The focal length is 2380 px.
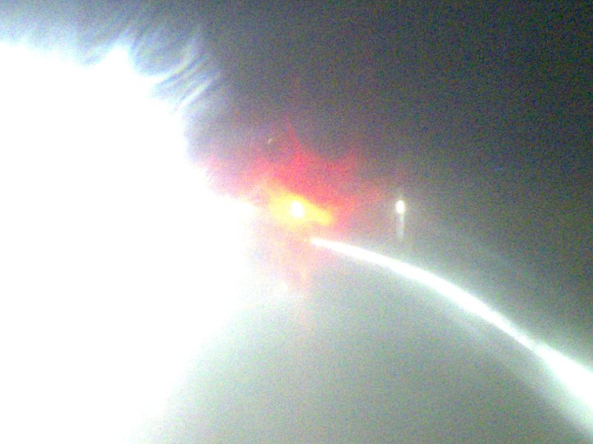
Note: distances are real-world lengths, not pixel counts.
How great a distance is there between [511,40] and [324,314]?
85.0ft

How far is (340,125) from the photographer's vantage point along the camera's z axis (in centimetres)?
2503

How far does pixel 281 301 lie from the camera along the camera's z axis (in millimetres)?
25069

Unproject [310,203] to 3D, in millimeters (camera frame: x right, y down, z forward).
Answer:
(144, -186, 25071)

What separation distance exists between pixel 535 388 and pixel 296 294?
356 inches

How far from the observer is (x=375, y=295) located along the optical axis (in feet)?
82.2

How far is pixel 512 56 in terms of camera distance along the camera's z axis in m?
50.1

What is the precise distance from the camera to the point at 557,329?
19048 millimetres

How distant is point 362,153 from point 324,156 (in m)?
0.44

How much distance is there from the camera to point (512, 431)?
1375cm

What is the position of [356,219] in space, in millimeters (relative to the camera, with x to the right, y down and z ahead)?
(636, -25, 25074)

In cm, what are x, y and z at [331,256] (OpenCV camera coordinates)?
(37, 36, 2523)

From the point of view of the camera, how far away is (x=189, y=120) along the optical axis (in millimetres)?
25030

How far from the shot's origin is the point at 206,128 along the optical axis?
82.3 ft

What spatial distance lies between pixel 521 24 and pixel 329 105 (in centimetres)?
2580

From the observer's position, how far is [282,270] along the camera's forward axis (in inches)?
987

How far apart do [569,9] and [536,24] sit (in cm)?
77
